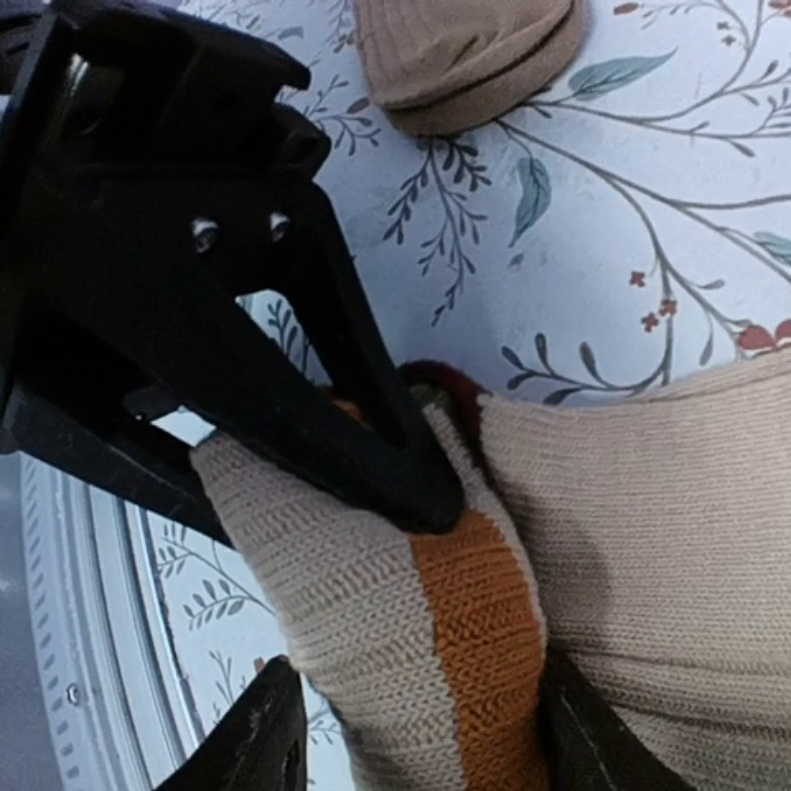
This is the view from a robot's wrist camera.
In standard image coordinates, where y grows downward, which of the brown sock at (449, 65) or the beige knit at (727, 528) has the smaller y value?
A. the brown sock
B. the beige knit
A

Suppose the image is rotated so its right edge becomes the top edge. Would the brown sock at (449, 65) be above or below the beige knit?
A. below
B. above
A

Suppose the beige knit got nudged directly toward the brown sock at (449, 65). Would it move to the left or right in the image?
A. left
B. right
A

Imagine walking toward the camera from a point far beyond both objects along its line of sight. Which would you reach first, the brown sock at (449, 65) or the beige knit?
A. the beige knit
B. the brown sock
B

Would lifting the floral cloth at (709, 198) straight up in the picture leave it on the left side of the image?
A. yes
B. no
B

